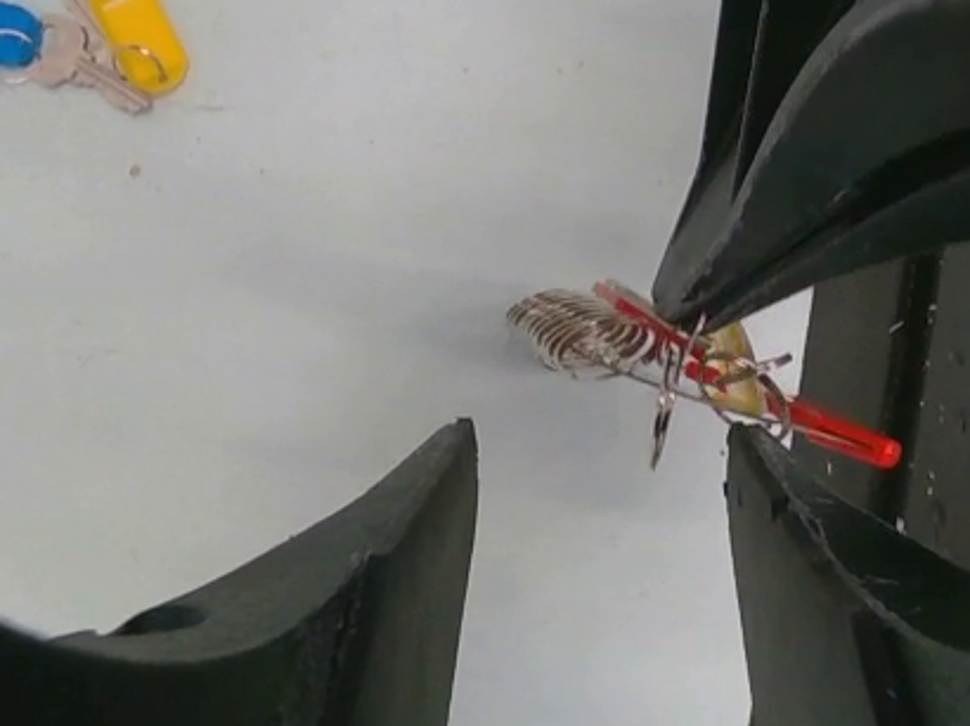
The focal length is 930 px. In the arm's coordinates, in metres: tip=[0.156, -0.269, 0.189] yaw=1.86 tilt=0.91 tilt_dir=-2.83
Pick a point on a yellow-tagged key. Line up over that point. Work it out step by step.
Yellow-tagged key: pixel (124, 5)
Going straight down, the gripper lands at: (616, 399)
Offset right in the picture ≈ -0.173 m
Offset up in the picture ≈ 0.139 m
Picture right, in the arm's axes = (cos(yaw), sin(yaw)) = (cos(1.86), sin(1.86)) = (-0.285, 0.958)
Picture up, in the arm's axes = (-sin(yaw), cos(yaw)) = (-0.958, -0.285)
Move = offset right × picture right + offset up × picture up = -0.173 × (-0.285, 0.958) + 0.139 × (-0.958, -0.285) = (-0.084, -0.205) m
Target = tip + move = (0.156, -0.269) + (-0.084, -0.205) = (0.072, -0.474) m
Distance to move = √((-0.084)² + (-0.205)²) = 0.222 m
Lined up to begin with (within 0.02 m)? 0.222 ≥ 0.02, so no
